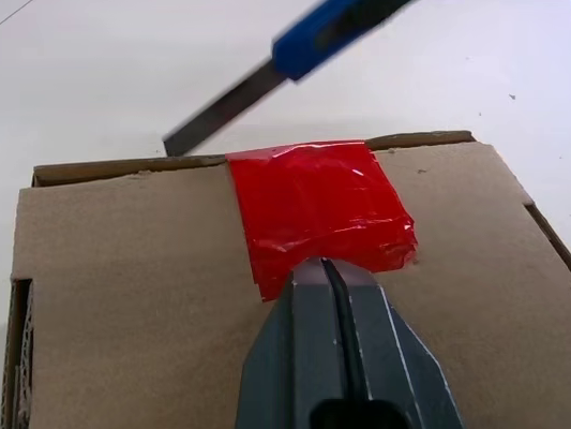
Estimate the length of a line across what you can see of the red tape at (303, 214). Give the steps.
Real size ≈ 4.6 cm
Opposite edges: (244, 228), (398, 194)
Apparent size = √((398 − 244)² + (228 − 194)²) = 158 px
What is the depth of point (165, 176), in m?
0.119
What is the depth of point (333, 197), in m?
0.116
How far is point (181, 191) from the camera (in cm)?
11.7
